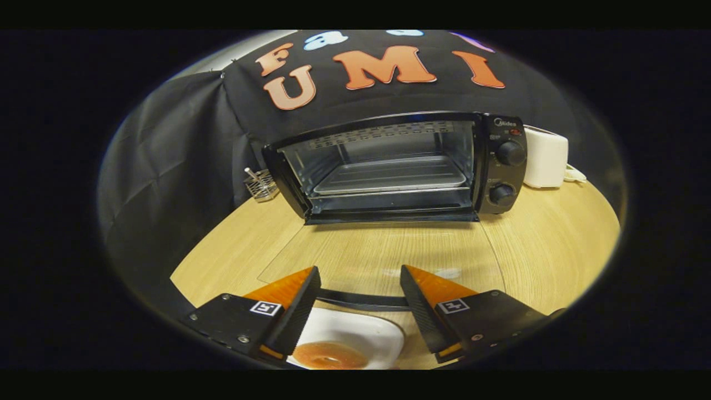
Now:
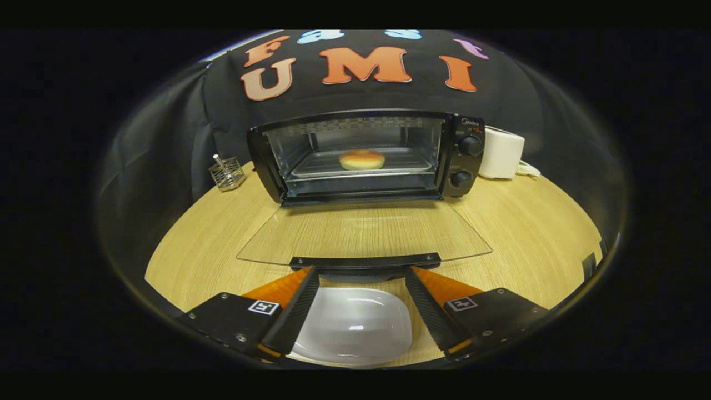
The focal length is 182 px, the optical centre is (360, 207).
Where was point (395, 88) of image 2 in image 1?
[423, 88]
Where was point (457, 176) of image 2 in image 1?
[497, 191]
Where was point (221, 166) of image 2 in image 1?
[255, 178]
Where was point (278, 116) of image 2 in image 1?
[312, 126]
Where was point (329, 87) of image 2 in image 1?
[355, 92]
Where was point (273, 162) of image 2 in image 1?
[293, 179]
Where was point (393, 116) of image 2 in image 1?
[418, 121]
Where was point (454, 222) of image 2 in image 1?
[487, 245]
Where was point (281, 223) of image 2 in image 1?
[304, 239]
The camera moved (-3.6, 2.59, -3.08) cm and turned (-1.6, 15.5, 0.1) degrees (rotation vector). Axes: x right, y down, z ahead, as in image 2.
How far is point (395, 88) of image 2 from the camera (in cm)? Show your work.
In image 1: (423, 88)
Lens distortion: too large to triangulate
Depth: about 55.7 cm
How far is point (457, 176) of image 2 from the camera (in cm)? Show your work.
In image 1: (497, 191)
Lens distortion: too large to triangulate
Depth: about 25.7 cm
